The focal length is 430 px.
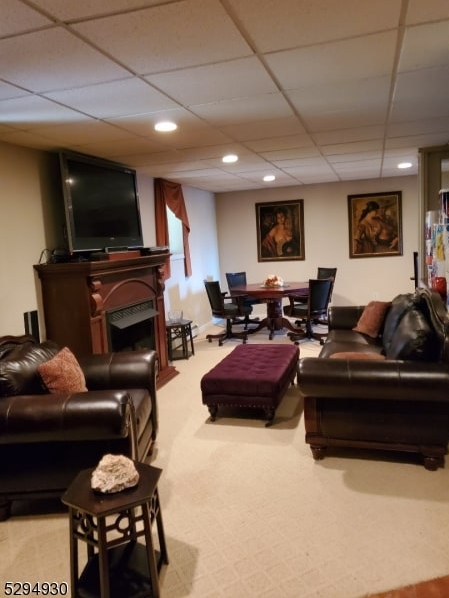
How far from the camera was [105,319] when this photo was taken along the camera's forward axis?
3.87 meters

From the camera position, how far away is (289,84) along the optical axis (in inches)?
96.9

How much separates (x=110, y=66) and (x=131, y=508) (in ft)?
6.46

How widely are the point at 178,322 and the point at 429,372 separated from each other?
11.3 ft

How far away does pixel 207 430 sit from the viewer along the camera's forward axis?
3412mm

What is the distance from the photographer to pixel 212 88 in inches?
96.5

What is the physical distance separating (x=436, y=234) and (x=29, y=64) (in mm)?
3232

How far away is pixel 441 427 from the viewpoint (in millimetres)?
2590

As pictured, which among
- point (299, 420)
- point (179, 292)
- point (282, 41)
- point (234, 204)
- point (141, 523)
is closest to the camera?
point (282, 41)

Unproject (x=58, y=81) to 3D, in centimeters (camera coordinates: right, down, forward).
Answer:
(-85, -111, 222)

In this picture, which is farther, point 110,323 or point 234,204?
point 234,204

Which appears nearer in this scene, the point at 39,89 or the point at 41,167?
the point at 39,89

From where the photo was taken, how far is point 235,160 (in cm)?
473

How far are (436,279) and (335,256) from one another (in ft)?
12.7

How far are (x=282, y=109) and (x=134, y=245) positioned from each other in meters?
2.32

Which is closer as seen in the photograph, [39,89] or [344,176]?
[39,89]

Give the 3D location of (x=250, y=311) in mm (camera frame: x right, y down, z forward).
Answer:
(390, 188, 6492)

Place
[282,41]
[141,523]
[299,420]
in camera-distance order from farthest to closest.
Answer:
[299,420] > [141,523] > [282,41]

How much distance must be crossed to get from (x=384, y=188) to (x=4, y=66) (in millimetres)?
6312

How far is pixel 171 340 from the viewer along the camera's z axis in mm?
5591

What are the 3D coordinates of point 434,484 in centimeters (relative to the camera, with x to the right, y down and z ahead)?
(122, 107, 251)

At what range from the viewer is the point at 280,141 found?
12.9 ft

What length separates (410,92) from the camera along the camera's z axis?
2725 mm
